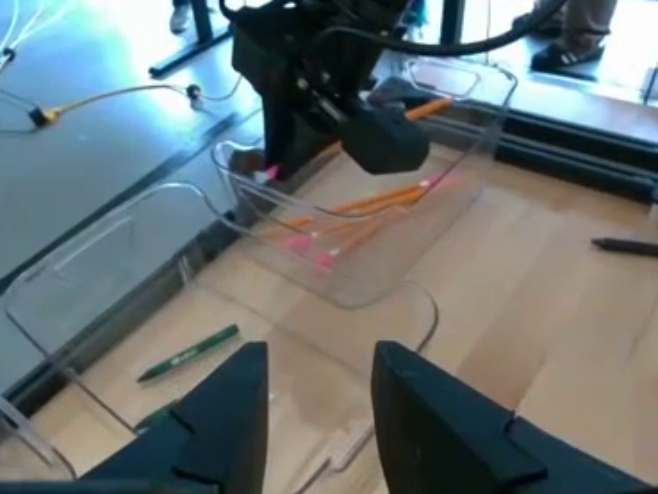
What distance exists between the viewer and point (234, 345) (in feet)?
1.51

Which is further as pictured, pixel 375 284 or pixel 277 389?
pixel 375 284

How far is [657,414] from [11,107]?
10.154ft

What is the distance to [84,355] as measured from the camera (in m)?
0.45

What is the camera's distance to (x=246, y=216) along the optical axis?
22.35 inches

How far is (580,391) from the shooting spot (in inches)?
16.43

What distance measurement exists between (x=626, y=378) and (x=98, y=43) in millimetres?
3502

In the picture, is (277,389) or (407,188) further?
(407,188)

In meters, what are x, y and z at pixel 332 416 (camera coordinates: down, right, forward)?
(0.121, 0.002, 0.409)

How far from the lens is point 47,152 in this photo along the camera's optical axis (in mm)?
2423

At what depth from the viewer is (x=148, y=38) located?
3.27 meters

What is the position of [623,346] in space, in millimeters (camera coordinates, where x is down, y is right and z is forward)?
(74, 215, 445)

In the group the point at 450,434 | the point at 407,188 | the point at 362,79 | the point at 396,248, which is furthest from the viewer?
the point at 407,188

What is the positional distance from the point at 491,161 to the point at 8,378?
50.5cm

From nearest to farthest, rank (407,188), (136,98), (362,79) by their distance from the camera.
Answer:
(362,79) → (407,188) → (136,98)

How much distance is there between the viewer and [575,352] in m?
0.44

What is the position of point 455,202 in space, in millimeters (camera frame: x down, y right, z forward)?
(-43, 121, 584)

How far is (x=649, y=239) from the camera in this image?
529 mm

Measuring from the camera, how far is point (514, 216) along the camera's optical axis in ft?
1.85

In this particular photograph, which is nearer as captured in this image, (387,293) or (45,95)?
(387,293)

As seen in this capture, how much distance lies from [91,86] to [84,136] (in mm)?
504

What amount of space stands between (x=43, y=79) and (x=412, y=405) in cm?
340.8

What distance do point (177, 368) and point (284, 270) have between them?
133 millimetres
